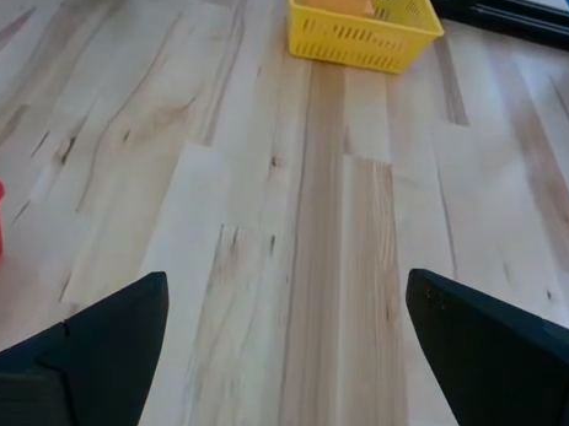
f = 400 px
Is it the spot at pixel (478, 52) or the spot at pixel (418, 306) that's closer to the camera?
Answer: Of the spot at pixel (418, 306) and the spot at pixel (478, 52), the one nearer the lens is the spot at pixel (418, 306).
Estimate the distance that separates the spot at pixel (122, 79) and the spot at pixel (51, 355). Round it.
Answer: A straight line from the spot at pixel (122, 79) to the spot at pixel (51, 355) would be 13 inches long.
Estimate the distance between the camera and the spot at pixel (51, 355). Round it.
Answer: In this image, the depth of the spot at pixel (51, 355) is roughly 2 inches.
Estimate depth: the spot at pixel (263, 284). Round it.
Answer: The spot at pixel (263, 284) has a depth from the camera of 10 inches.
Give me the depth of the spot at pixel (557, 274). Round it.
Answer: The distance from the camera to the spot at pixel (557, 274) is 13 inches.
